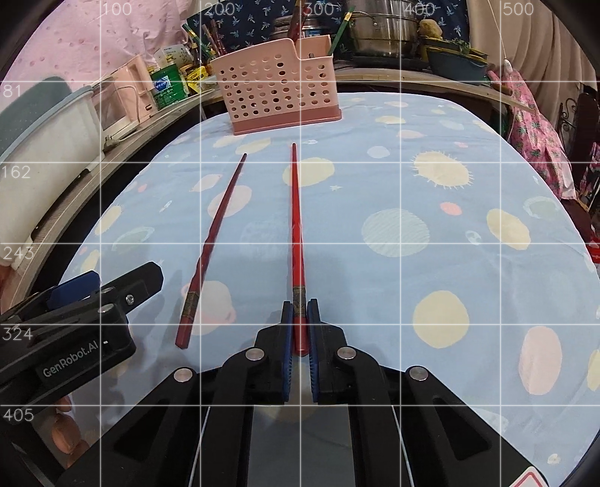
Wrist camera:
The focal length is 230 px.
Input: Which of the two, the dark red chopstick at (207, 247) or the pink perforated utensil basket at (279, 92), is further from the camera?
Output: The pink perforated utensil basket
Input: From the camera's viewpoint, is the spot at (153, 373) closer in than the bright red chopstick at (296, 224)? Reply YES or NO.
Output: YES
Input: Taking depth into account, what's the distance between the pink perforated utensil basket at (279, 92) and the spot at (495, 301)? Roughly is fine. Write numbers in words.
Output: Thirty-six centimetres
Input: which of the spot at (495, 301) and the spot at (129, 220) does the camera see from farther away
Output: The spot at (129, 220)
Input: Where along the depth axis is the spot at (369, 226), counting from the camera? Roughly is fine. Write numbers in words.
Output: Sixteen centimetres
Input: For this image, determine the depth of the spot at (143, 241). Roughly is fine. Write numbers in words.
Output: Twenty-one centimetres
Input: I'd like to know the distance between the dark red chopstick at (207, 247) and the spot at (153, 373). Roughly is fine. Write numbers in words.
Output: Eleven centimetres
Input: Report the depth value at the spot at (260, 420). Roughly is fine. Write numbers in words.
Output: Nine centimetres
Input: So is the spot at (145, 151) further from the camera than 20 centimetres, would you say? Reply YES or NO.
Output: YES
